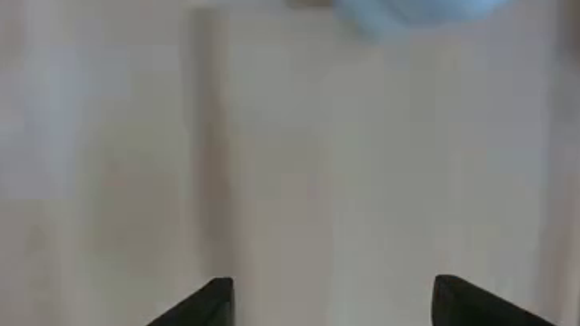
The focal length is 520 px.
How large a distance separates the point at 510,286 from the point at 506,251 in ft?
0.046

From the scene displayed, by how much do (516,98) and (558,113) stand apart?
0.017 metres

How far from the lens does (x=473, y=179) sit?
0.581 feet

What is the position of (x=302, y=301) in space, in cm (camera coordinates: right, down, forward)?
(0.4, 4.7, 17.3)

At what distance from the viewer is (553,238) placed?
186 millimetres

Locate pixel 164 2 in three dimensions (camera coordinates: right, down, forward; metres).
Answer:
(-0.035, -0.045, 0.151)

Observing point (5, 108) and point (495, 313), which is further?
point (5, 108)

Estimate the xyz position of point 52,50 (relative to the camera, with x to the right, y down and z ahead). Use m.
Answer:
(-0.067, -0.031, 0.148)

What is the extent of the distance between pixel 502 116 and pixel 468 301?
0.103 m

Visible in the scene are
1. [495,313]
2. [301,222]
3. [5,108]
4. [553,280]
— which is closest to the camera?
[495,313]

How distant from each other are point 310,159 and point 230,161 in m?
0.025

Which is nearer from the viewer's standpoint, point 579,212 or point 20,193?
point 20,193

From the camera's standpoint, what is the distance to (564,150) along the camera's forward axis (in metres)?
0.181

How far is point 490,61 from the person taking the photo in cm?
17.1

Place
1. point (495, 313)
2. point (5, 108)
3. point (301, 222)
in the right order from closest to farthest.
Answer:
point (495, 313), point (5, 108), point (301, 222)

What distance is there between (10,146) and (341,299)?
0.114 m

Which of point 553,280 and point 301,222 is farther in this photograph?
point 553,280

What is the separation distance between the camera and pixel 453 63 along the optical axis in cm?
16.9

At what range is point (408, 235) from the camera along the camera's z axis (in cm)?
17.6

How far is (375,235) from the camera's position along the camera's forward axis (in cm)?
17.4

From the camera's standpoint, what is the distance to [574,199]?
185 millimetres

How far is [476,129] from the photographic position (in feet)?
0.572
